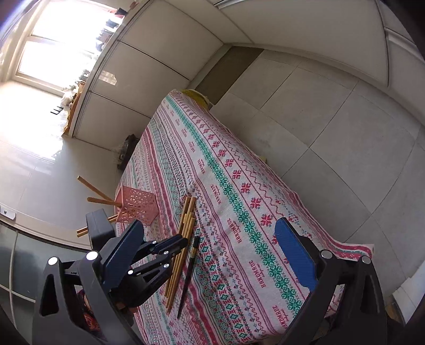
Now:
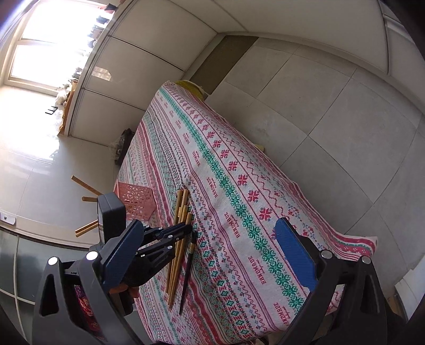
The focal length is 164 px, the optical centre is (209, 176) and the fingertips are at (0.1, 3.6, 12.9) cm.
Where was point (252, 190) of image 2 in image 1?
[254, 197]
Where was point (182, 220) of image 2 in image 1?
[187, 226]
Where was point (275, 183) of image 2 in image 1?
[276, 192]
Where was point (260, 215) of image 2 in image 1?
[261, 221]
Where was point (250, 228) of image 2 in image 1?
[252, 233]
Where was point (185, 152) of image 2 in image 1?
[191, 160]
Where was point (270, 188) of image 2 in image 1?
[272, 196]
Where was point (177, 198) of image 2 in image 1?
[181, 205]
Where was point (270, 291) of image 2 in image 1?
[269, 294]
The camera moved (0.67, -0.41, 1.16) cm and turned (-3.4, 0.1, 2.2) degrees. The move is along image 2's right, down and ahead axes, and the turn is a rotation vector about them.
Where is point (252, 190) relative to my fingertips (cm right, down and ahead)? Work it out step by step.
In image 1: (254, 197)
Lens distortion: small
Without the rotation = (254, 197) rotated by (3.4, -0.1, -2.2) degrees = (254, 185)
Parallax in y = 185 - 190 = -5 px, too small to triangulate
Depth ≈ 20.3 cm
Right of the camera ≈ 5.5 cm
Down from the camera ≈ 1.8 cm
From the fingertips = (right, down, depth) - fingertips = (5.5, 1.8, 20.3) - (0.1, 3.6, 12.9) = (5.4, -1.8, 7.4) cm
Is that point where the fingertips would close? no
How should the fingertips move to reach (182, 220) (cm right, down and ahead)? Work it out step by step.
In image 1: (187, 226)
Lens distortion: small
Without the rotation = (187, 226) rotated by (3.4, -0.1, -2.2) degrees = (189, 216)
Parallax in x = 189 - 182 = 7 px, too small to triangulate
Depth ≈ 29.3 cm
Right of the camera ≈ -5.0 cm
Down from the camera ≈ 8.2 cm
From the fingertips = (right, down, depth) - fingertips = (-5.0, 8.2, 29.3) - (0.1, 3.6, 12.9) = (-5.1, 4.6, 16.4) cm
Is that point where the fingertips would close? no
